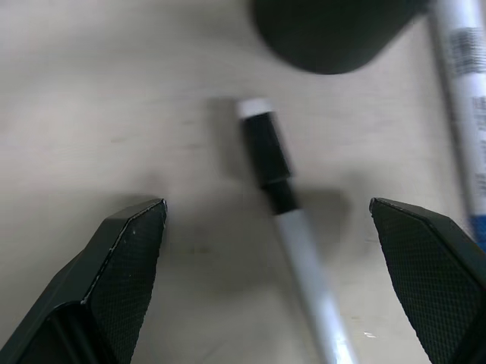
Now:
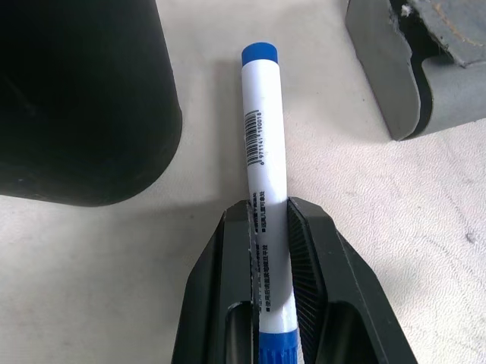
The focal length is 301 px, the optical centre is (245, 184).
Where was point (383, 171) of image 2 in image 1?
out of view
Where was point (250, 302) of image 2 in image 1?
on the gripper
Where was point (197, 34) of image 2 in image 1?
out of view
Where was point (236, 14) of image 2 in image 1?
out of view
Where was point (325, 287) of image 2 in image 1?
on the gripper
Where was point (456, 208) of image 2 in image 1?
out of view
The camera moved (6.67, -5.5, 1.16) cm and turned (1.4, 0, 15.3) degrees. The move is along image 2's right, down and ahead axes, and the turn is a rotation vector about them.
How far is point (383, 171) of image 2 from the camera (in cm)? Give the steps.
Same point in image 1: out of view, so can't triangulate
Depth by eye ≈ 11.0 cm
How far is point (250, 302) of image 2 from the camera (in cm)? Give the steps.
Same point in image 1: it moves with the camera, so can't triangulate
Depth by eye ≈ 5.8 cm
